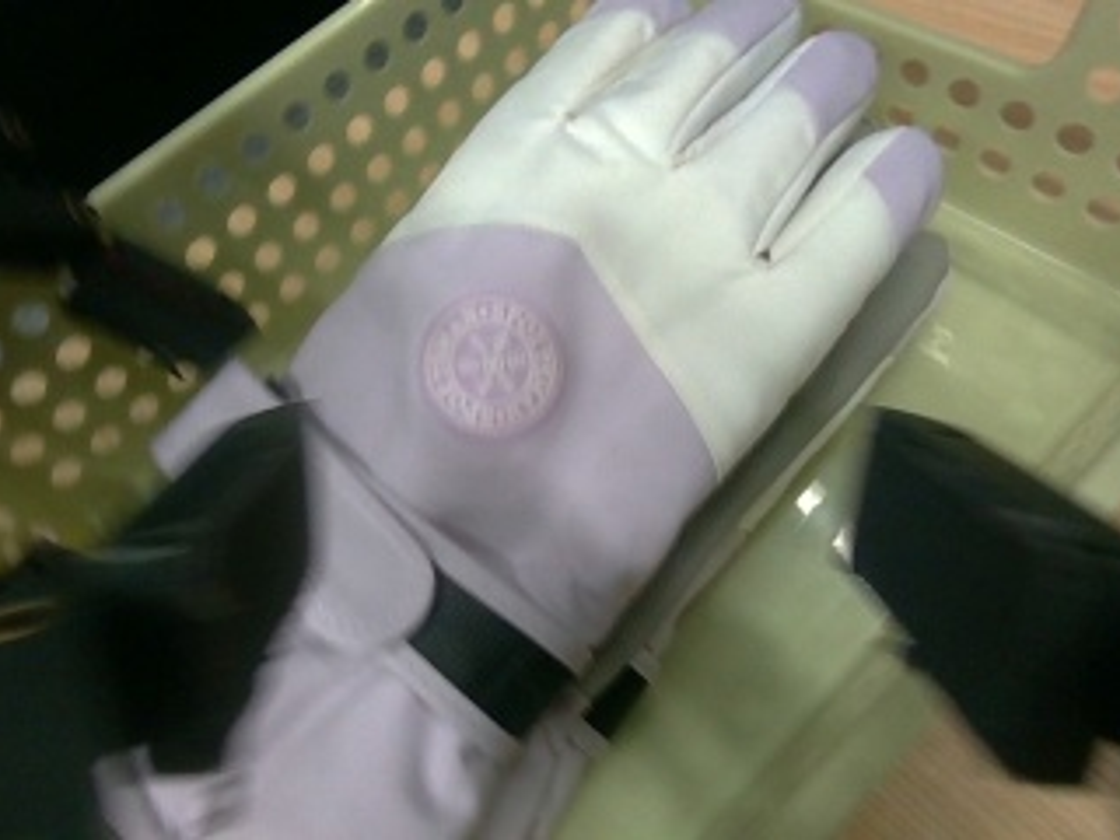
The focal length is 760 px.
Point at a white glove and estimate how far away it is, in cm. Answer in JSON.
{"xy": [572, 341], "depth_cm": 16.0}
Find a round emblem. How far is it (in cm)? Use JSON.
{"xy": [495, 365], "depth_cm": 15.5}
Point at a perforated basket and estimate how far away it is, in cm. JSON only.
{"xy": [1083, 341], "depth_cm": 20.1}
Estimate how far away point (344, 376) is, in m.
0.165
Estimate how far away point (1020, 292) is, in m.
0.211
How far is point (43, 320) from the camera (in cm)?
19.8
